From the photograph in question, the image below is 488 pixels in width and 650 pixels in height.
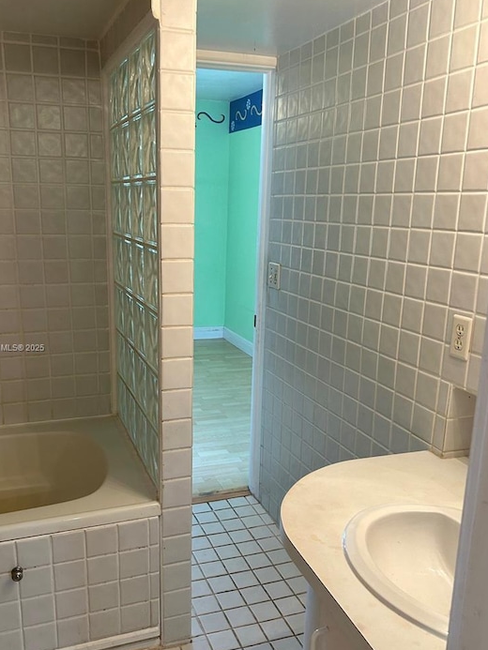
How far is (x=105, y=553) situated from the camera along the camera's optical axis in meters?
1.74

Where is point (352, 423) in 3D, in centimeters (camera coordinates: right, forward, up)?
(36, 195, -33)

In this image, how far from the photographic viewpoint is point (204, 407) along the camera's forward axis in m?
4.01

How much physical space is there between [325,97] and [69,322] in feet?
4.30

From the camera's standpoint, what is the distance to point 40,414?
2.41m

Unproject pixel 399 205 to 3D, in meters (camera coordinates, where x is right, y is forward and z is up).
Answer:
(0.44, 1.69, 0.34)

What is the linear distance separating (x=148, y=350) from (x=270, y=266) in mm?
858

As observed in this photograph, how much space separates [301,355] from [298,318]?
0.15 metres

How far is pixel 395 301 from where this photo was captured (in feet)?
5.61

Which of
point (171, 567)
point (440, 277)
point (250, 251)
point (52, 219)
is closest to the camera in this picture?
point (440, 277)

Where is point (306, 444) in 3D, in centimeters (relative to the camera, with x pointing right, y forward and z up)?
(25, 229, -47)

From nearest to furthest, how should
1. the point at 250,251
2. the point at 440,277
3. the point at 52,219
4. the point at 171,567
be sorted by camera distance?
the point at 440,277
the point at 171,567
the point at 52,219
the point at 250,251

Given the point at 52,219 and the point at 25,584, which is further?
the point at 52,219

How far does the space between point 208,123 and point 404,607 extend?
523 centimetres

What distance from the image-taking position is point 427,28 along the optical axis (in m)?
1.57

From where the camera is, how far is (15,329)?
230 cm

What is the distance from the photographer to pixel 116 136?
2172 millimetres

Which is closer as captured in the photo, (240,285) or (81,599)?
(81,599)

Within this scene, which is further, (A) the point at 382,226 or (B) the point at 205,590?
(B) the point at 205,590

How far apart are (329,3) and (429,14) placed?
1.11 feet

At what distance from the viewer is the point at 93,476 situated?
7.21 feet

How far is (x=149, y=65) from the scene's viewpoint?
167cm

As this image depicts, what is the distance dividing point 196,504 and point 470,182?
76.8 inches
